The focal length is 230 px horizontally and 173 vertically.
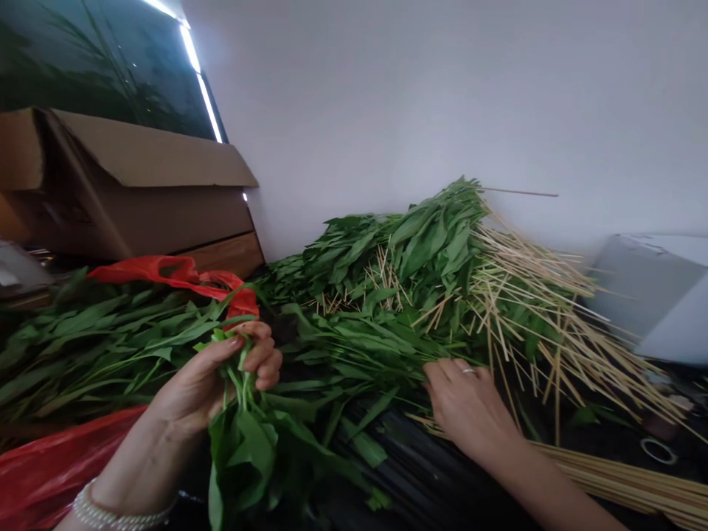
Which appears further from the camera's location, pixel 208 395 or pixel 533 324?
pixel 533 324

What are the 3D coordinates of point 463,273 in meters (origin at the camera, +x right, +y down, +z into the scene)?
(0.194, 0.020, 0.418)

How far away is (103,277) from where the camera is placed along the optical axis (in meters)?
0.347

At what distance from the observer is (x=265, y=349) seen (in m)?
0.181

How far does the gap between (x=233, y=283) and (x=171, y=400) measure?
0.199 meters

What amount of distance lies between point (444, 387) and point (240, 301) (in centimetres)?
28.9

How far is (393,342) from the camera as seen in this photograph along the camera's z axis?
36.7cm

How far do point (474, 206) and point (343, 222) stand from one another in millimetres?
306

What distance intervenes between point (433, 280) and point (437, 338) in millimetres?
140

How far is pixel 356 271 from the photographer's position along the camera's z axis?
0.601 metres

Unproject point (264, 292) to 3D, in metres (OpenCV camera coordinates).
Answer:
(-0.259, 0.102, 0.653)

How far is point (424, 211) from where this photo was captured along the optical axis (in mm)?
436

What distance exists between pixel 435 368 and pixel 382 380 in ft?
0.336

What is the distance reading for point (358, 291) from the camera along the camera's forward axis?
571 mm

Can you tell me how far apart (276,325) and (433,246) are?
1.296ft

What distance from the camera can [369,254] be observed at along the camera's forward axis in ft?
1.987

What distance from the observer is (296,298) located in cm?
62.0

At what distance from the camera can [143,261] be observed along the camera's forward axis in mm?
328

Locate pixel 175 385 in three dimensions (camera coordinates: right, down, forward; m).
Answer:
(-0.138, 0.122, 0.170)
